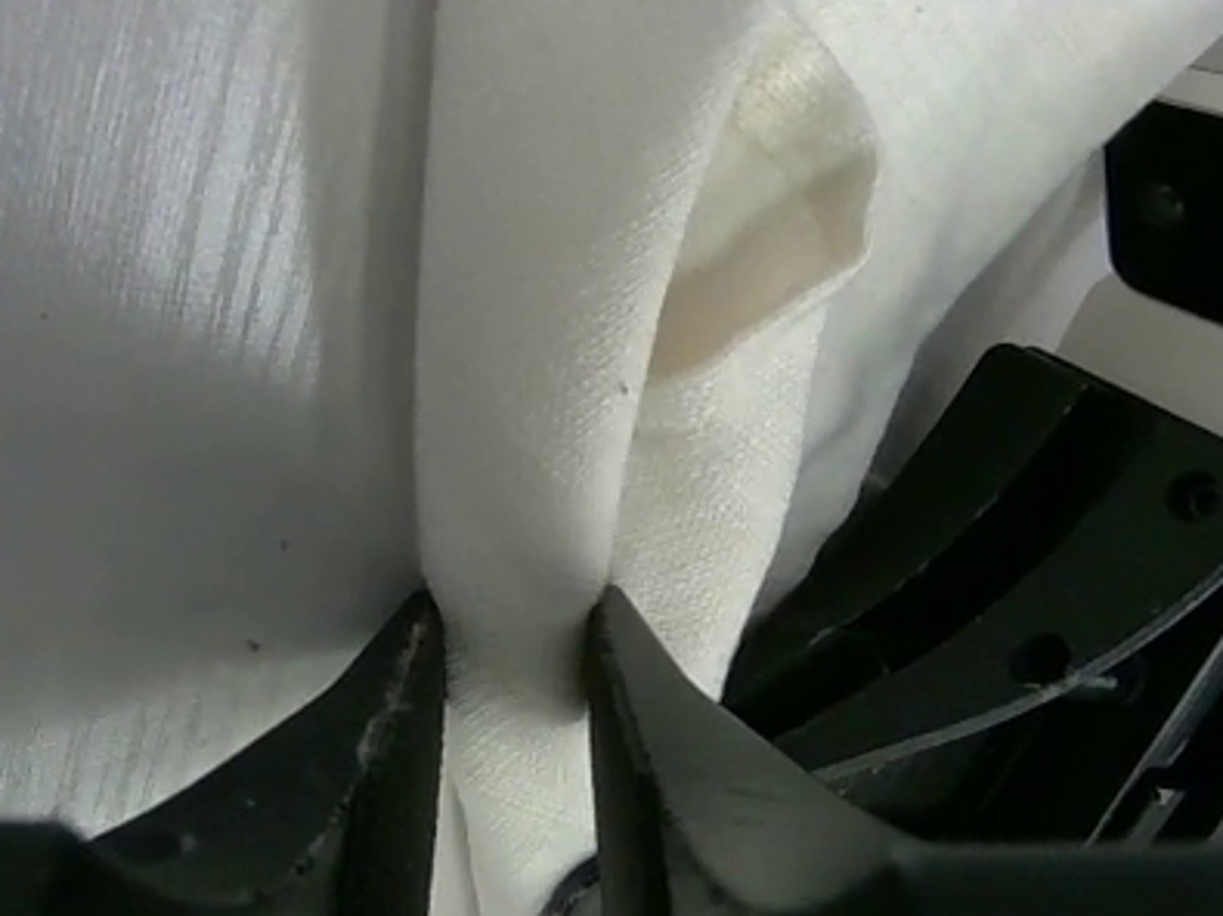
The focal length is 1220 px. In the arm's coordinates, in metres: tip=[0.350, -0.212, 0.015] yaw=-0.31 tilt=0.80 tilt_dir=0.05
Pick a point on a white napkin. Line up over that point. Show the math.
White napkin: pixel (794, 23)
Going straight down, the gripper lands at: (505, 611)
Error right in the image ≈ 0.027 m
Error up in the image ≈ 0.069 m
Image right, in the arm's axes = (cos(yaw), sin(yaw)) = (cos(-0.31), sin(-0.31)) = (0.952, -0.305)
Image up, in the arm's axes = (-sin(yaw), cos(yaw)) = (0.305, 0.952)
Move = error right × image right + error up × image up = 0.027 × (0.952, -0.305) + 0.069 × (0.305, 0.952) = (0.047, 0.057) m
Target = tip + move = (0.350, -0.212) + (0.047, 0.057) = (0.397, -0.155) m
Length of the move = √(0.047² + 0.057²) = 0.074 m
Lined up already (within 0.02 m)? 0.074 ≥ 0.02, so no
